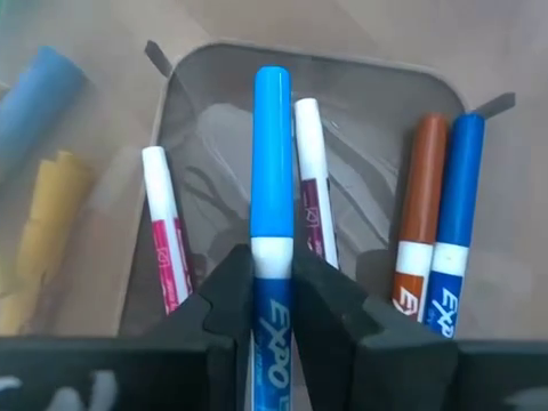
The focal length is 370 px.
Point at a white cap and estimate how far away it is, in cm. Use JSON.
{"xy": [311, 140], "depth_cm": 13.5}
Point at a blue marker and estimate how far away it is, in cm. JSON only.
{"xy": [468, 133], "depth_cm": 12.9}
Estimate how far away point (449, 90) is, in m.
0.143
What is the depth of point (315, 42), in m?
0.150
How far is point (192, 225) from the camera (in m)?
0.149
